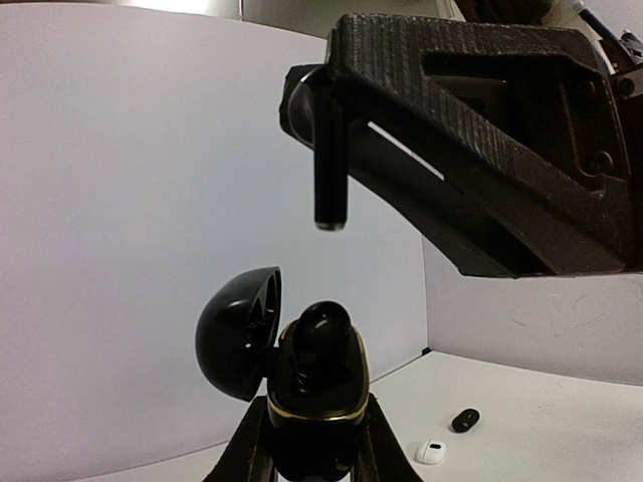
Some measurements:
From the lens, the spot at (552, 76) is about 6 centimeters away.
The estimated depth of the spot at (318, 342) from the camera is 8 centimeters.
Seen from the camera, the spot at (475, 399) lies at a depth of 63 centimeters.
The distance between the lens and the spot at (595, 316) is 58 centimeters.
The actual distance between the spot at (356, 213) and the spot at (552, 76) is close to 77 centimeters.
